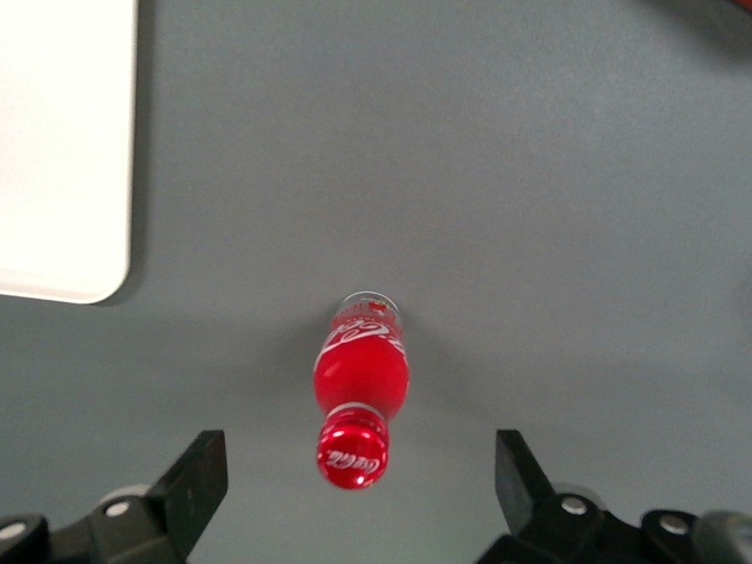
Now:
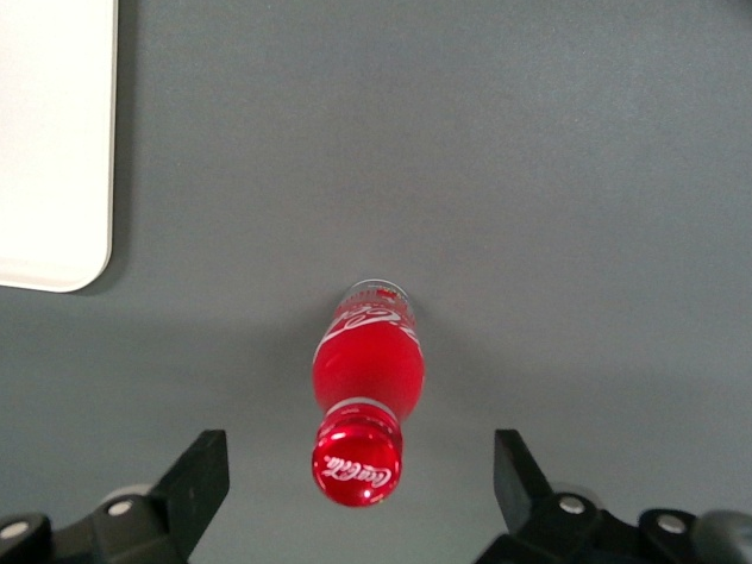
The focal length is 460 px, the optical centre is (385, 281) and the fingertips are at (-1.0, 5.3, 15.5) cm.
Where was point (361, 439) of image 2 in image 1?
[356, 436]
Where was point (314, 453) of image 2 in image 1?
[318, 448]
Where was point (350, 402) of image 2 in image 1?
[347, 406]
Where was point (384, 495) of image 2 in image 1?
[374, 480]
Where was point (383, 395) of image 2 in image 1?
[374, 400]
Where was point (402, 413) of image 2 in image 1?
[390, 414]
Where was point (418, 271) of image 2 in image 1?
[405, 284]
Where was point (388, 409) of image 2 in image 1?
[378, 412]
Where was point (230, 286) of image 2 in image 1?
[236, 297]
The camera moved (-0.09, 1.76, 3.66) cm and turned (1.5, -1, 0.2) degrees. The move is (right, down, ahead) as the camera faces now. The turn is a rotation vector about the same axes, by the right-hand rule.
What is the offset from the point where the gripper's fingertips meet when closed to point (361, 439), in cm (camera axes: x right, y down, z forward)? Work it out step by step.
In image 1: (356, 436)
Lens distortion: small, but the shift is too small to rely on once the turn is undone
Depth ≈ 14.1 cm
Right of the camera = (x - centre x) · depth / focal length = (361 - 385) · 14.1 / 460 = -0.7 cm
Down from the camera = (y - centre y) · depth / focal length = (439 - 281) · 14.1 / 460 = 4.8 cm
Offset = (right, down, depth) - fingertips = (-0.7, 4.8, 14.1) - (-1.0, 5.3, 15.5) = (0.3, -0.5, -1.4) cm
If I closed now, would that point be between the fingertips? yes
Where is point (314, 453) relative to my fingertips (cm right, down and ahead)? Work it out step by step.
In image 1: (318, 448)
Lens distortion: small
Corrected for the turn = (318, 448) rotated by (-1.5, 1, -0.2) degrees = (326, 462)
Parallax in x = 326 - 314 = 12 px
Pixels from centre = 326 - 385 = -59 px
Depth = (focal length · move right - pixels from centre · move ahead) / parallax = (460 · (-0.09) - (-59) · 3.66) / 12 = (-41.4 - (-215.94)) / 12 = 174.54 / 12 = 14.5 cm
Right of the camera = (x - centre x) · depth / focal length = (314 - 385) · 14.5 / 460 = -2.2 cm
Down from the camera = (y - centre y) · depth / focal length = (453 - 281) · 14.5 / 460 = 5.4 cm
Offset = (right, down, depth) - fingertips = (-2.2, 5.4, 14.5) - (-1.0, 5.3, 15.5) = (-1.2, 0.1, -1.0) cm
If I closed now, would that point be between the fingertips? yes
